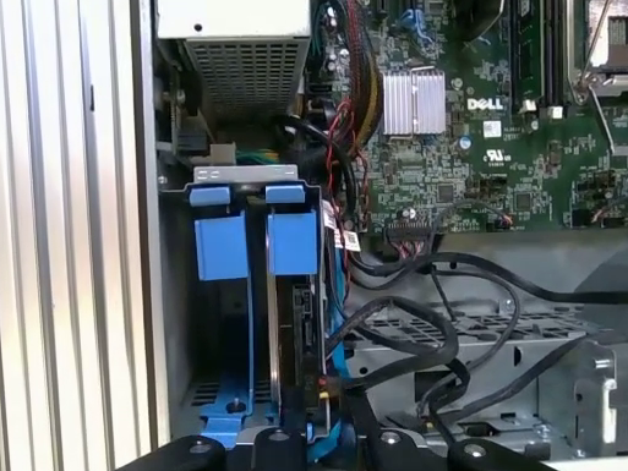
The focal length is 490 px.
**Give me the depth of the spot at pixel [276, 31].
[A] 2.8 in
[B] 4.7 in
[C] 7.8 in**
C

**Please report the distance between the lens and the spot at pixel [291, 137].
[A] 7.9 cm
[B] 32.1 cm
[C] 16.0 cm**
B

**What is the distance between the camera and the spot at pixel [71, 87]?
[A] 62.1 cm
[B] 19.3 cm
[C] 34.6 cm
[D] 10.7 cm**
C

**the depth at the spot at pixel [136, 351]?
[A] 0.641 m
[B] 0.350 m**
B

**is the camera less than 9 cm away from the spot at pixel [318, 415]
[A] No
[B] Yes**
A

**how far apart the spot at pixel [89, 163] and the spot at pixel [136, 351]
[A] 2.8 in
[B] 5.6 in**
B

